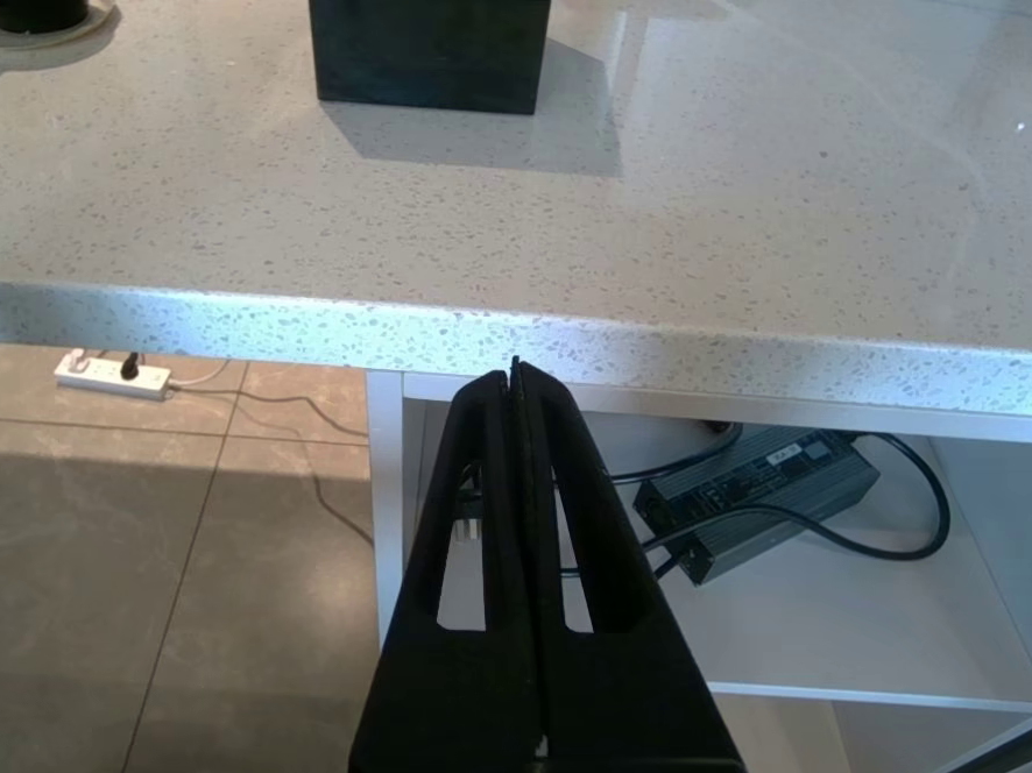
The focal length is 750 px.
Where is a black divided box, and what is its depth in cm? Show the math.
Pixel: (428, 54)
Opposite edges: (315, 57), (542, 57)
Apparent size = 542 − 315 = 227 px
Real size ≈ 12.0 cm
Distance = focal length × real size ÷ apparent size = 750 × 12.0 ÷ 227 = 39.6 cm
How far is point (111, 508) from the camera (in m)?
1.262
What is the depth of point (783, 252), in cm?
33.7
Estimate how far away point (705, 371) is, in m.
0.329
